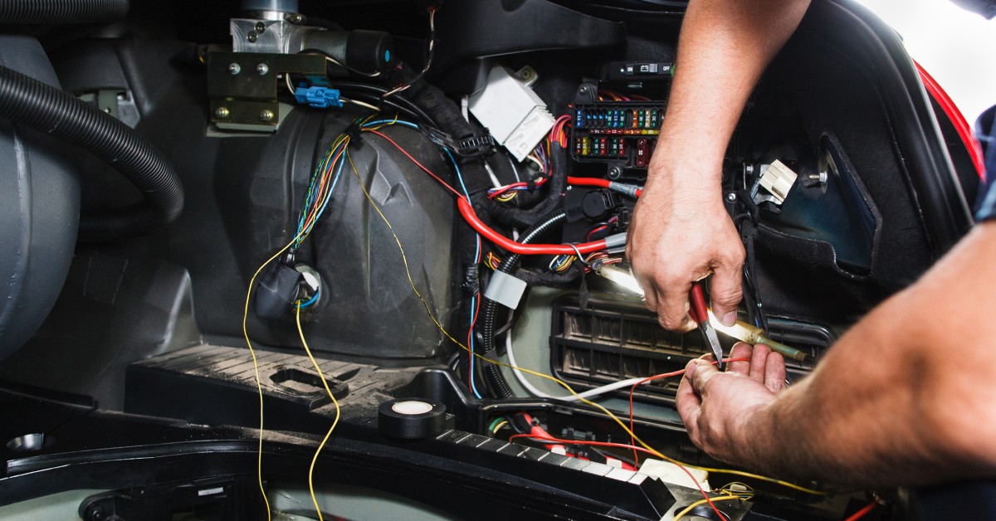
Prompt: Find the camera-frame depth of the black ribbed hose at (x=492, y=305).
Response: 90.7 centimeters.

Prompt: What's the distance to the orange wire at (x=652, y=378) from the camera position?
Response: 84.0 centimeters.

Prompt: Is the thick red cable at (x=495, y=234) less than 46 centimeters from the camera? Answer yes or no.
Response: No.

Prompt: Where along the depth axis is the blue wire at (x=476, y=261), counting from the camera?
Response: 92.6 centimeters.

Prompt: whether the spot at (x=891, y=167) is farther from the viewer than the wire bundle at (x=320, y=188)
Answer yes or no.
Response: No.

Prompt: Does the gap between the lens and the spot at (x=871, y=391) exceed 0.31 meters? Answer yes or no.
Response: Yes.

